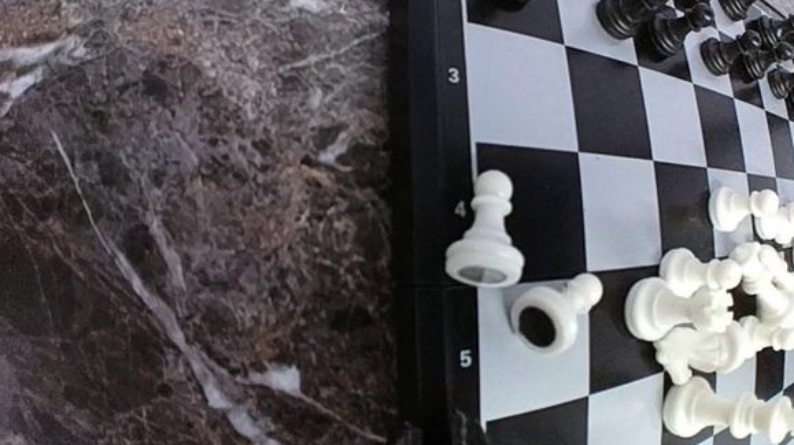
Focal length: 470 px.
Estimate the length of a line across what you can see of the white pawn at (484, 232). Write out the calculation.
Real span ~ 2.4 cm
Endpoints: (484, 173), (484, 286)
Span in pixels = 286 - 173 = 113 px
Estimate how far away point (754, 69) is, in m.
0.164
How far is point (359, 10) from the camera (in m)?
0.121
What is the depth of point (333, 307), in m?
0.105
